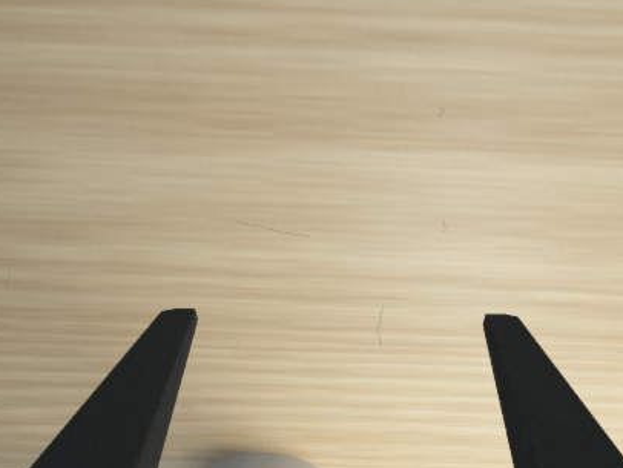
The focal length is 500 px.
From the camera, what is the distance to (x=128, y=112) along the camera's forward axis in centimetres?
20.4

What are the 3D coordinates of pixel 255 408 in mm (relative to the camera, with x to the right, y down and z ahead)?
(-35, 110, 340)

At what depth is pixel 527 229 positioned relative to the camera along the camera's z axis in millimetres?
226

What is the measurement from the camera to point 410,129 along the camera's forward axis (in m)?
0.197

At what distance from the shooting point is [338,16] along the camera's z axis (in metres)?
0.170

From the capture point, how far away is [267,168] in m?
0.216

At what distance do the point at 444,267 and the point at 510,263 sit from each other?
3.2cm

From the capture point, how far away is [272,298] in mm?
270

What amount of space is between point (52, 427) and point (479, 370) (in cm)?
28.4

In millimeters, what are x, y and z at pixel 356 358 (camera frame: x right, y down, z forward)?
(27, 71, 299)

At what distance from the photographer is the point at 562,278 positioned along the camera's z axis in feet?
0.802

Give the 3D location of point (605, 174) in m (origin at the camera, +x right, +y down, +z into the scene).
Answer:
(0.125, -0.025, 0.203)

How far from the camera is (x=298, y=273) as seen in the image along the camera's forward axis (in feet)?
0.842

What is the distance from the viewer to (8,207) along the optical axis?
0.798 ft
